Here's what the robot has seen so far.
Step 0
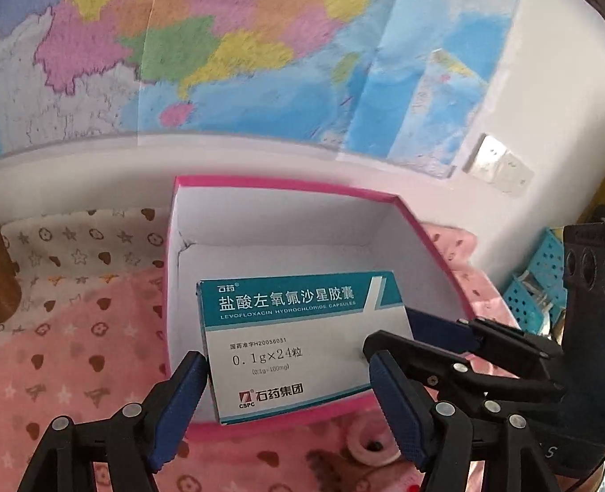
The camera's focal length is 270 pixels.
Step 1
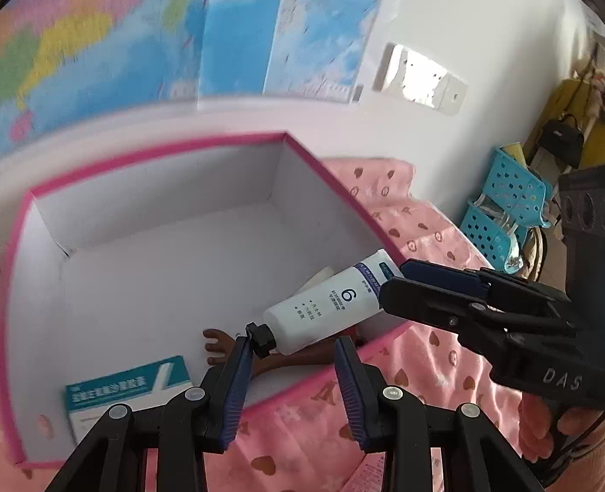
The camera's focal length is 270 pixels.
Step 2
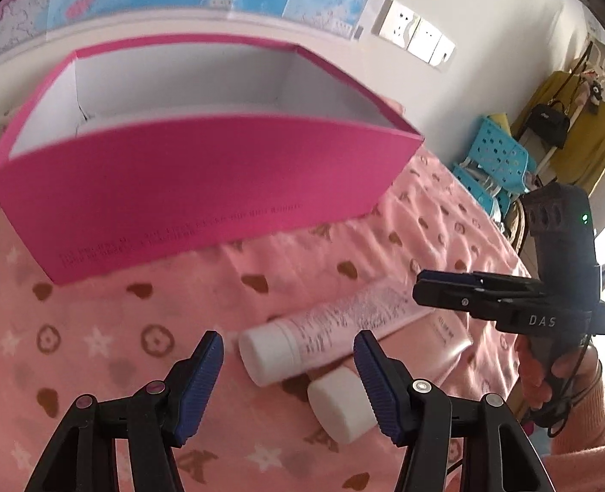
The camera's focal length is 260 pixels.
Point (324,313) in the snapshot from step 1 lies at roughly 12.4 cm from the camera.
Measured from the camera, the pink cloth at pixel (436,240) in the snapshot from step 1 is 40.4 cm away.
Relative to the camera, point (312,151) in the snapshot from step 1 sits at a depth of 37.1 cm.
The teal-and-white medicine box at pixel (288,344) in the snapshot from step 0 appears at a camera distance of 11.7 cm.
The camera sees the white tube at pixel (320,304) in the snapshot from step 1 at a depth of 12.5 cm.
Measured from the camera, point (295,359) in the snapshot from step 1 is 20.9 cm away.
